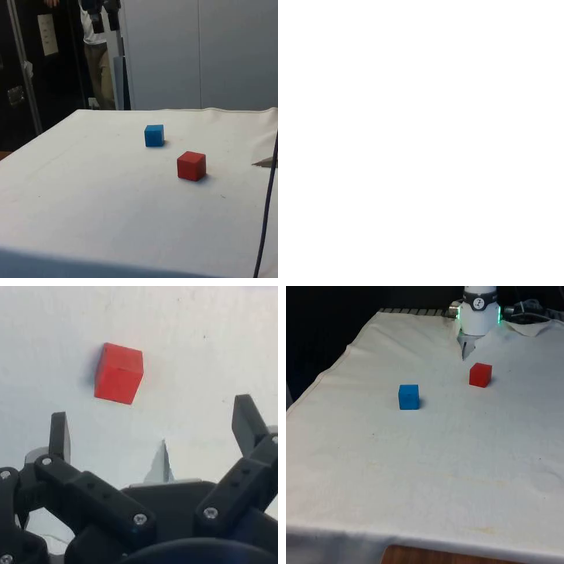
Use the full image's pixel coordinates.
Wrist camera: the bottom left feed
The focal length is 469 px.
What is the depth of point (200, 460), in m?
0.72
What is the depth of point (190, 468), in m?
0.74
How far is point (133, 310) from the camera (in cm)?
55.5
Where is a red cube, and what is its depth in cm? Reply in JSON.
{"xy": [117, 373], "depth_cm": 55.7}
